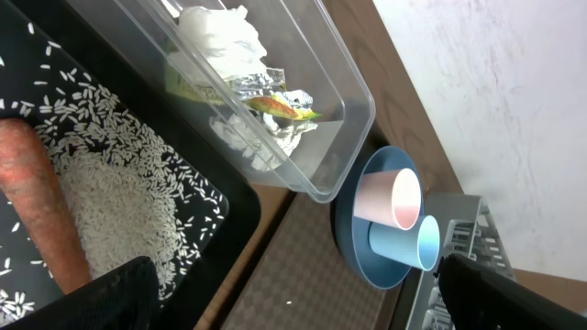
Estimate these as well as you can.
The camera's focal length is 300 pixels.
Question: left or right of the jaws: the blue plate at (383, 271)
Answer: Right.

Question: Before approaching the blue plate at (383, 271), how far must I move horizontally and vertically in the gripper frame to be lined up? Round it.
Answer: 13 centimetres to the right, then 27 centimetres down.

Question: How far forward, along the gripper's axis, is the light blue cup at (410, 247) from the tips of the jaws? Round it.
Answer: 24 centimetres.

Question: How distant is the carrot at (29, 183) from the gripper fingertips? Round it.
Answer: 18 centimetres.

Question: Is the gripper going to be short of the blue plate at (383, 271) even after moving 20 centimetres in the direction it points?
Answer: Yes.

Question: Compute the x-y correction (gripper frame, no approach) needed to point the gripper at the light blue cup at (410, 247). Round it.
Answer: 15 centimetres to the right, then 20 centimetres down.

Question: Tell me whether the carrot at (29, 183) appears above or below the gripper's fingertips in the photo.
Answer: Above.

